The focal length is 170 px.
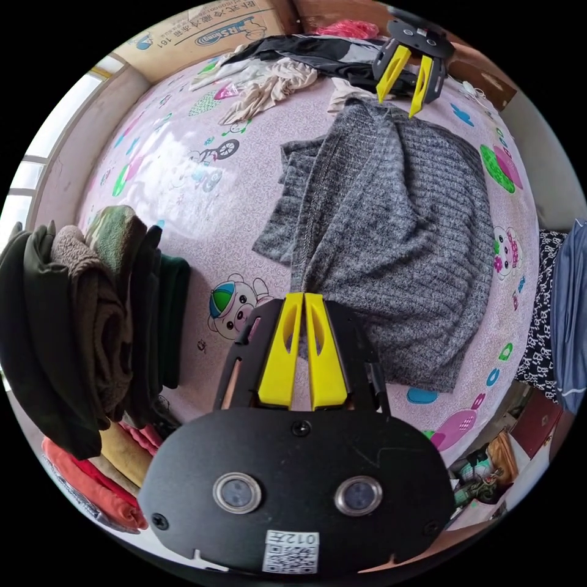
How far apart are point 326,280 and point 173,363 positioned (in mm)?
335

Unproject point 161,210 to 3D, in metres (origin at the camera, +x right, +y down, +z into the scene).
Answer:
(-0.314, -0.205, 0.296)

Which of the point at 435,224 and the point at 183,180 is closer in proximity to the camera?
the point at 435,224

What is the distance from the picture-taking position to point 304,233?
233 millimetres

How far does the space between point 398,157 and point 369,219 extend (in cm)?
13.3

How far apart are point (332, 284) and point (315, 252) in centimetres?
5.0

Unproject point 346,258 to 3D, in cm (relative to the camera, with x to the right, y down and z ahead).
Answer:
(6.7, -5.3, 22.0)

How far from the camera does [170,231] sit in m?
0.289

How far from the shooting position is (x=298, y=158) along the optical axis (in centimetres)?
22.7

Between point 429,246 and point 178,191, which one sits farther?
point 178,191

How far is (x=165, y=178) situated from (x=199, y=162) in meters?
0.119

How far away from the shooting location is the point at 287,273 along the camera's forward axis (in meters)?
0.251

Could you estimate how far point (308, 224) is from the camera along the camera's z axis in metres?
0.234

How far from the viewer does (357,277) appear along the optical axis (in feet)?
0.733

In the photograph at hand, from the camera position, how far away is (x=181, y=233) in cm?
28.4

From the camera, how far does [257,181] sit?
0.257 metres

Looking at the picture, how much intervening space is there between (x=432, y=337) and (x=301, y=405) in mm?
216

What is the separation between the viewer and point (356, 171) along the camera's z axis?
212 mm

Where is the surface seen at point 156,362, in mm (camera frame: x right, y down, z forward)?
(-264, 121, 246)

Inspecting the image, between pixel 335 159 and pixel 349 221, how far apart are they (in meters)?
0.122

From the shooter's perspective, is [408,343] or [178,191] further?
[178,191]
